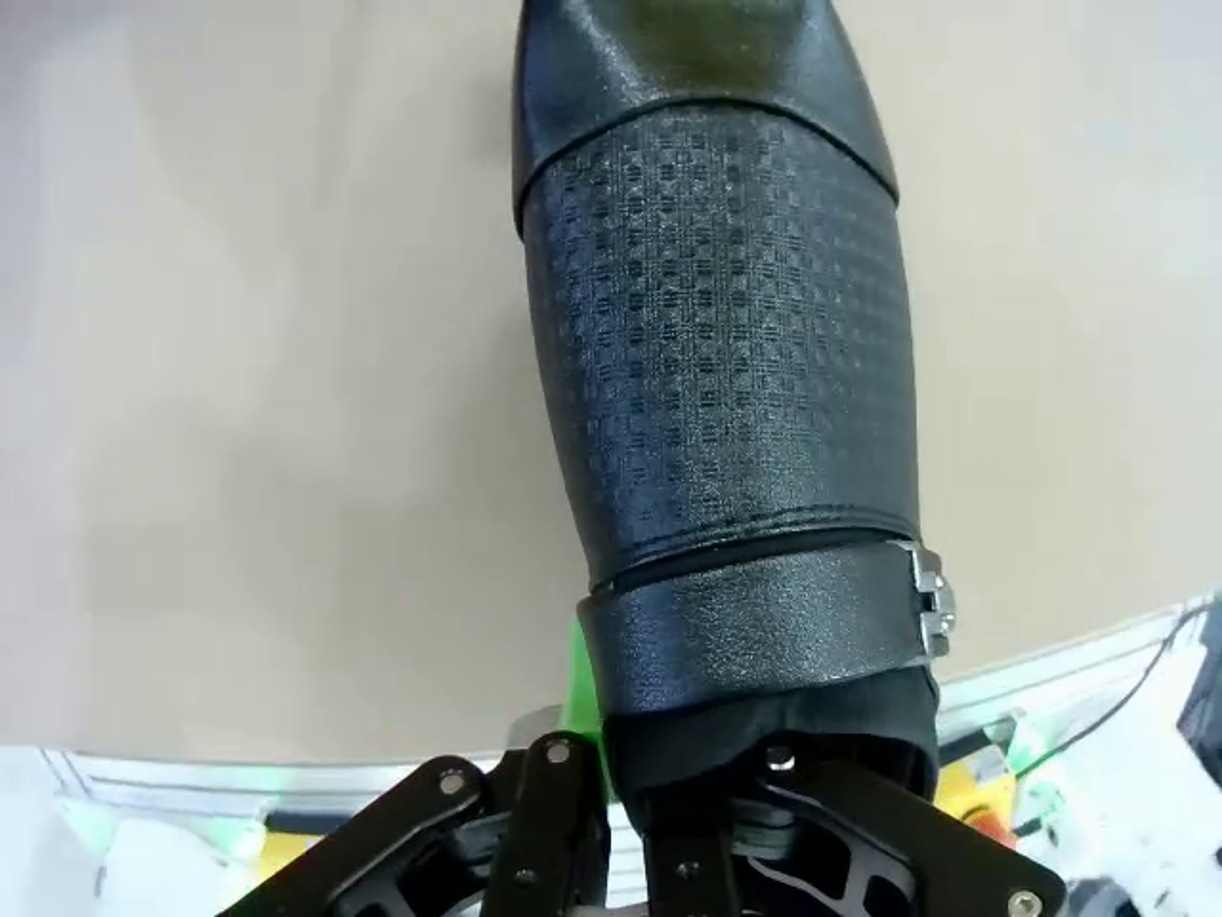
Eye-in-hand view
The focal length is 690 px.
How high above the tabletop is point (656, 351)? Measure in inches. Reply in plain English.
It's 3.3 in up.
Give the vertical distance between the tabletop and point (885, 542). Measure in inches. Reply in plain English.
Its height is 3.9 in.
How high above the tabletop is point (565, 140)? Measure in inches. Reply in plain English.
It's 2.6 in up.
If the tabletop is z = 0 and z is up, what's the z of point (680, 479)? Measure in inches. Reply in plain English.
Its height is 3.7 in.
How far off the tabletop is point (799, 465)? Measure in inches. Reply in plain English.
Its height is 3.7 in.
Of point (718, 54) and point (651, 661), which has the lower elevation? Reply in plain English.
Point (718, 54) is lower.
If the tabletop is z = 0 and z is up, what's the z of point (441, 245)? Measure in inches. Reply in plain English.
Its height is 0.0 in.
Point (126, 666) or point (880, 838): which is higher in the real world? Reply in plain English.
Point (880, 838) is higher.
